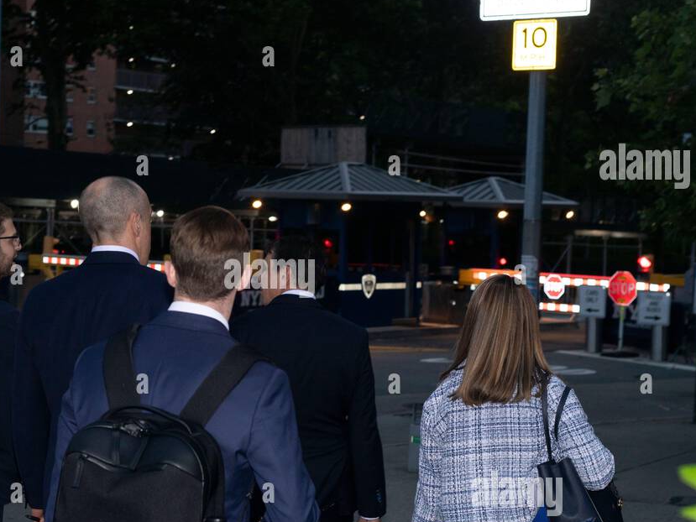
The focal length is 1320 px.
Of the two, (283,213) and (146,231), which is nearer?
(146,231)

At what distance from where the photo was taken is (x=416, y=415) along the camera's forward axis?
933 centimetres

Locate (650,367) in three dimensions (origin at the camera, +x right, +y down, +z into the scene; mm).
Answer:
(4973, 1756, 22016)

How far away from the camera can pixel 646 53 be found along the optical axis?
1448cm

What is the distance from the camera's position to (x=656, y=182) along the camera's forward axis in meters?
13.9

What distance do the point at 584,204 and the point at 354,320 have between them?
21006mm

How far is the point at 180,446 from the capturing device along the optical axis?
10.1 feet

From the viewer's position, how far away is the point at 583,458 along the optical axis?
4.37m

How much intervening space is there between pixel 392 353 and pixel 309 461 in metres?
18.3

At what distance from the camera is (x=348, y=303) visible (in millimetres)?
29522

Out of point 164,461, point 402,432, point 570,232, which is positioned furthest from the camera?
point 570,232

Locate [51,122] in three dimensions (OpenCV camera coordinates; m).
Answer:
(-8.39, -3.94, 37.13)

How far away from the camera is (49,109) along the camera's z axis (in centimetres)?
3730

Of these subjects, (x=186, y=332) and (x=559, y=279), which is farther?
(x=559, y=279)

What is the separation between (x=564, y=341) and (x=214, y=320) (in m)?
24.8

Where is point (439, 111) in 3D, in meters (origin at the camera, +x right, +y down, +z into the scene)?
(3.09, -5.07, 45.19)

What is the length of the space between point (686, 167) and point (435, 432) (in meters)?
9.46

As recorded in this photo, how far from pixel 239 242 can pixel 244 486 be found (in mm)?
685

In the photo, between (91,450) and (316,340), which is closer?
(91,450)

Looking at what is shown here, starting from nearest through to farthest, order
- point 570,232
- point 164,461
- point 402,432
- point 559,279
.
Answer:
point 164,461 < point 402,432 < point 559,279 < point 570,232

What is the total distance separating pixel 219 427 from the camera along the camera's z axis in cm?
328

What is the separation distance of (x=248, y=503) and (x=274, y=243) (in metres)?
2.10

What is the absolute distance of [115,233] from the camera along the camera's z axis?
4.73m
